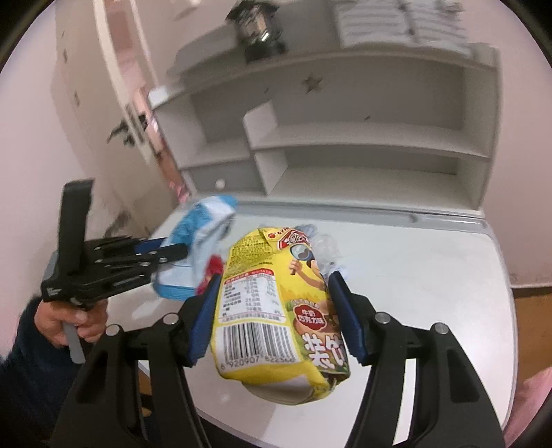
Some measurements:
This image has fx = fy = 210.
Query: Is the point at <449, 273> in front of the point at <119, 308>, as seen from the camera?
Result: yep
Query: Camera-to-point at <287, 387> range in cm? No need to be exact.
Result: 6 centimetres
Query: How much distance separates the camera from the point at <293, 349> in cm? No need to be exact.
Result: 7 centimetres
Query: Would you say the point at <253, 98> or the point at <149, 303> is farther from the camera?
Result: the point at <253, 98>
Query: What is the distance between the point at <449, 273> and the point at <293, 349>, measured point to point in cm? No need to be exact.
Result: 30 centimetres
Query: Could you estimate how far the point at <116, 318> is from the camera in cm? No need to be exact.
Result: 32 centimetres
